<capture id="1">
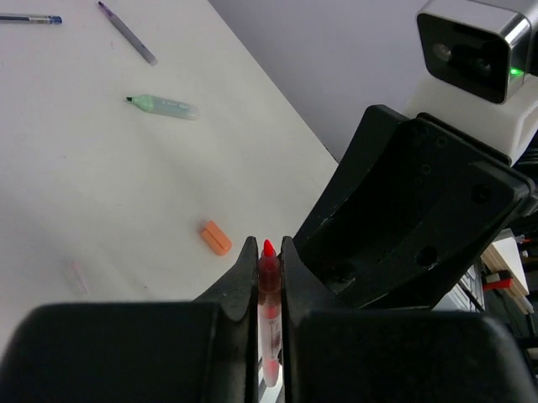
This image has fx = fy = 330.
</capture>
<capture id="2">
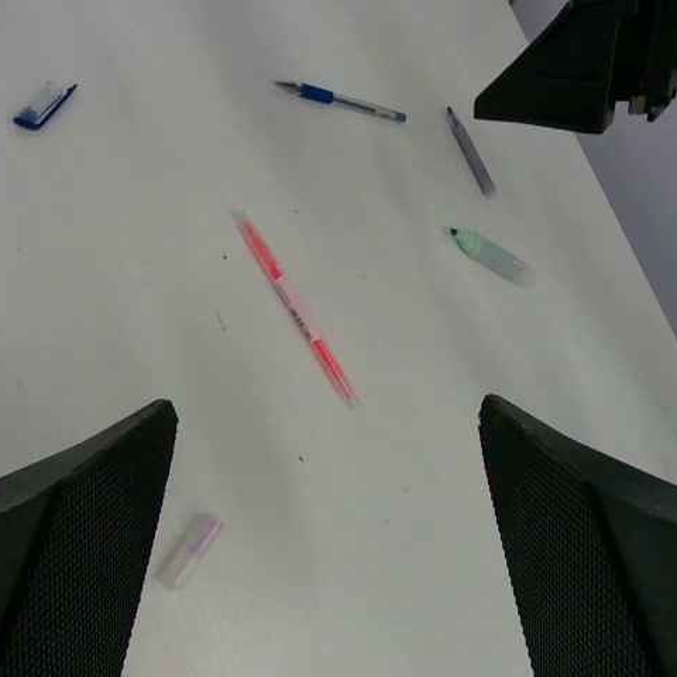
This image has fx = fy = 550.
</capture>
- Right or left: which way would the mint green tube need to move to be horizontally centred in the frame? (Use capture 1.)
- Right
